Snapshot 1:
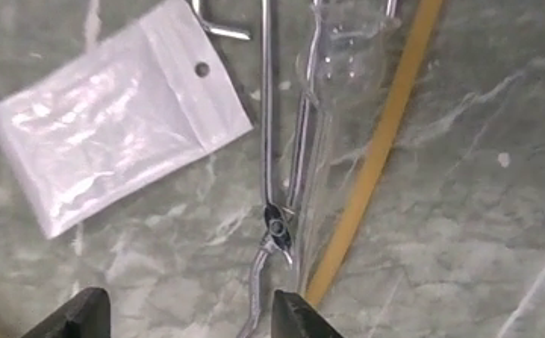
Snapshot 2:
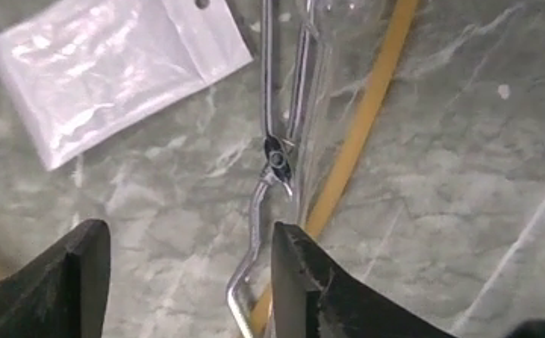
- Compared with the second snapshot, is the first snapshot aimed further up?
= yes
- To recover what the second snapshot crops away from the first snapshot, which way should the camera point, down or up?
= up
